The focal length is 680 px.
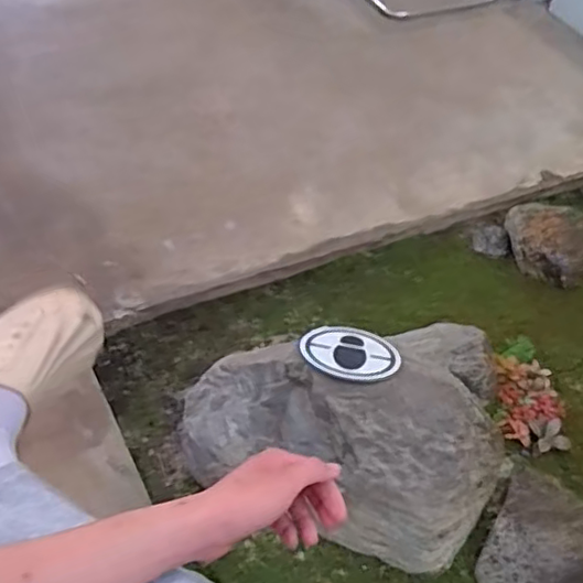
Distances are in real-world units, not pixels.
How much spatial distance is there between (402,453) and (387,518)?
0.107 m

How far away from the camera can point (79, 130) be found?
1752 millimetres

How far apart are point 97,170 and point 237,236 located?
40.6 cm

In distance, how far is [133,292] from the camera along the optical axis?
1406mm

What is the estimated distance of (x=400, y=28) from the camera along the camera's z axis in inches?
86.30

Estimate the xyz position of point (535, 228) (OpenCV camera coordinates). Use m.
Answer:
(0.563, -0.145, 1.545)

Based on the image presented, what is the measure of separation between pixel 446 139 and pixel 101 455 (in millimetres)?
1248

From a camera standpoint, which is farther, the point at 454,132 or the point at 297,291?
the point at 454,132

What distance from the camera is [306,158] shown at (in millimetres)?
1735

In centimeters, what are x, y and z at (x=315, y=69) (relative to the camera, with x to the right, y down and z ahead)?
(7.4, -65.0, 204.1)

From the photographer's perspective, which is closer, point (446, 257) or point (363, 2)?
point (446, 257)

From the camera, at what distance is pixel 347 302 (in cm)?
150.8

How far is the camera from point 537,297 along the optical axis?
1509 mm

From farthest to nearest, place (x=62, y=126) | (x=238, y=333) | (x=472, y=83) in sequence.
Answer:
1. (x=472, y=83)
2. (x=62, y=126)
3. (x=238, y=333)

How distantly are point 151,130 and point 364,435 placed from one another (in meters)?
1.046

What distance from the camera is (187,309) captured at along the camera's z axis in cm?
144.0

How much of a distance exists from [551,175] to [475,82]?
0.436 meters

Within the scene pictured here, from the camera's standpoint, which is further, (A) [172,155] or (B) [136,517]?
(A) [172,155]

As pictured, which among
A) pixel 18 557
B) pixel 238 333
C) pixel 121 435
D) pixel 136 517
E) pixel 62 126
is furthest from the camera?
pixel 62 126

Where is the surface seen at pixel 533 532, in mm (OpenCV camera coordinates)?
(383, 381, 1025)

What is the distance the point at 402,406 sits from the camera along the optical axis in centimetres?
110.4

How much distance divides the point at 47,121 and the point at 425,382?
121.0 centimetres

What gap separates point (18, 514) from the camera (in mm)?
528
